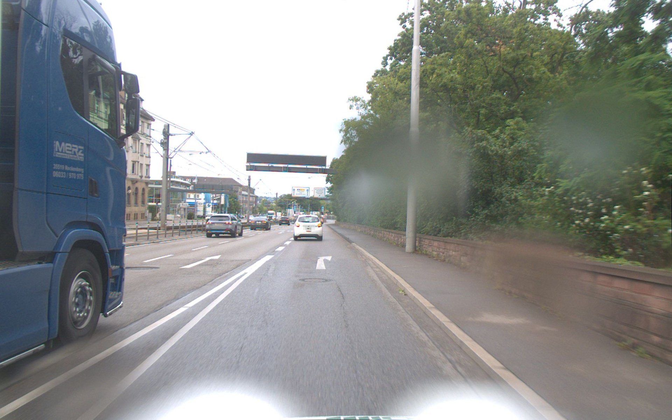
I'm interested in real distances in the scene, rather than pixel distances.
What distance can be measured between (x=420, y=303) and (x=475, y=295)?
1.06m

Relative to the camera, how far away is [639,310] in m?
6.18

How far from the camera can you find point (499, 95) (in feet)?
78.0

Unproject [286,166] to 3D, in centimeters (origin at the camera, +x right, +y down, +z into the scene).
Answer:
(-524, -360, 5375)

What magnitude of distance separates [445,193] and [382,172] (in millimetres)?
12948

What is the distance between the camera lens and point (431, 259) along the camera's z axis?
17.2 metres

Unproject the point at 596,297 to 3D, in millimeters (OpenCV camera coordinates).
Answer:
(3240, 1103, 7193)

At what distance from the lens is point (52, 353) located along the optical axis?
17.4 feet

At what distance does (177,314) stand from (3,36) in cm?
440

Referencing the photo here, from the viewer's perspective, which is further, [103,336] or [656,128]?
[656,128]

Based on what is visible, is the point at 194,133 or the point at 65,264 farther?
the point at 194,133

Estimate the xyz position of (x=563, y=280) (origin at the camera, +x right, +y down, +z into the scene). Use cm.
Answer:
(320, 102, 816)

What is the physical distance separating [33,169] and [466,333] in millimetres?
4910

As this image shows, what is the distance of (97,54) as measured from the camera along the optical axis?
20.0ft

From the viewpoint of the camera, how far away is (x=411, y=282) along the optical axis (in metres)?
11.4

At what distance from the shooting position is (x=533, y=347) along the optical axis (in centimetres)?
607

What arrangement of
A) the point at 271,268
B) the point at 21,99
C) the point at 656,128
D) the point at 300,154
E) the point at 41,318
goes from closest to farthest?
the point at 21,99, the point at 41,318, the point at 656,128, the point at 271,268, the point at 300,154

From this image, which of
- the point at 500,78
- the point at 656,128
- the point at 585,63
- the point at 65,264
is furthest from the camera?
the point at 500,78

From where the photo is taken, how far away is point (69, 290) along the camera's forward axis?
5698 mm

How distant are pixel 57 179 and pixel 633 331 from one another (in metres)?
6.17

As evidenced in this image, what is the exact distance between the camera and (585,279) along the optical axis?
7.50 m

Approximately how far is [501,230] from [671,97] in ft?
25.1

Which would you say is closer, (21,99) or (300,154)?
(21,99)
